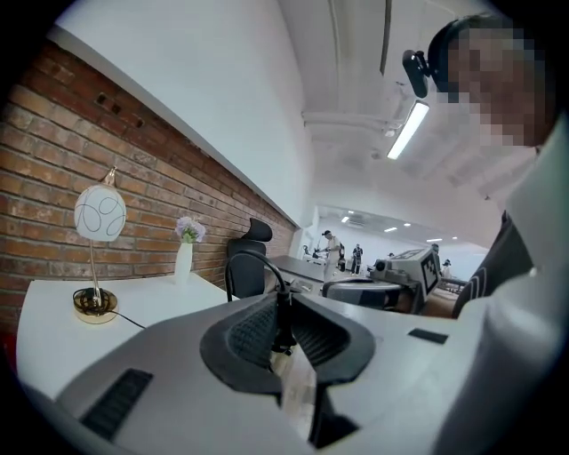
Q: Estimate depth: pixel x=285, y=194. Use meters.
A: 1.64 m.
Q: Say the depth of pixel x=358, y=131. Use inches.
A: 70 in.
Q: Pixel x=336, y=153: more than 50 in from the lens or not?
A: Yes.
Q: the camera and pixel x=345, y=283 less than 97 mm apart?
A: No.
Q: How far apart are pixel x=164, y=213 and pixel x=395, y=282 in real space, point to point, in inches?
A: 33 in.
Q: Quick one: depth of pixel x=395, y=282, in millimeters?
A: 157 mm.
